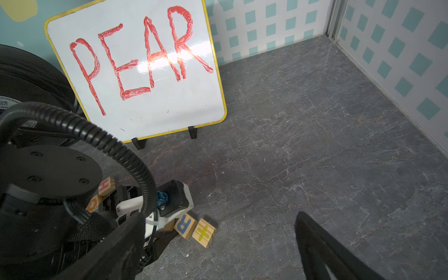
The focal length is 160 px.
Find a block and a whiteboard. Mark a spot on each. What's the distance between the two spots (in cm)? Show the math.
Block: at (204, 231), depth ≈ 25.8 cm
Whiteboard: at (105, 33), depth ≈ 33.0 cm
Difference in the image plane ≈ 41.1 cm
Depth difference = 33.0 − 25.8 = 7.2 cm
Straight-line distance = √(difference in the image plane² + depth difference²) = √(41.1² + 7.2²) = 41.7 cm
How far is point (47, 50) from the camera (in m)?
0.507
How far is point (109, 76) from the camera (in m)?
0.358
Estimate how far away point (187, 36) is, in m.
0.321
